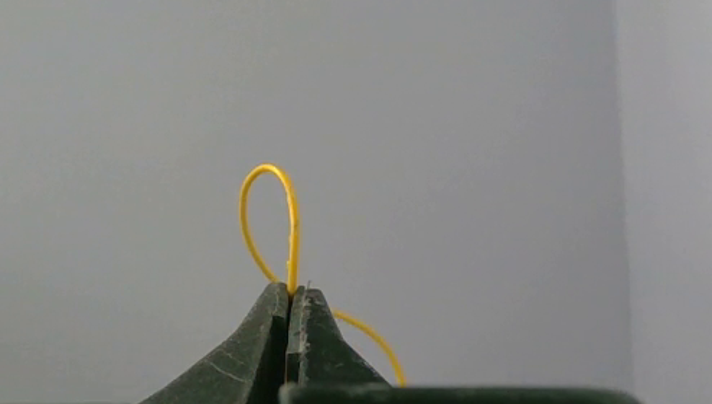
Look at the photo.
The spot at 85,308 — depth (m)? Leave out the unit.
Answer:
0.751
How far from the camera would you say the spot at 706,293 is (m)? Leave out the unit.
Answer:
0.571
Distance of the spot at 111,323 from the lens (m)? Leave out the unit.
Answer:
0.754
